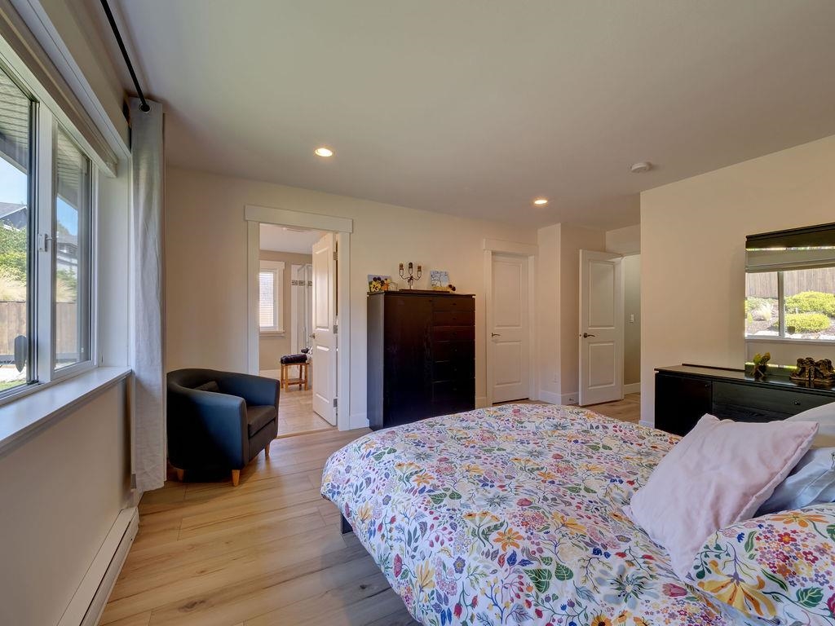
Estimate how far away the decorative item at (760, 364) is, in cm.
246.2
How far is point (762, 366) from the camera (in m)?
2.422
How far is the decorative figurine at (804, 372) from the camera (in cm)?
237.1
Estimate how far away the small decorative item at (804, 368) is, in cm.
237.1
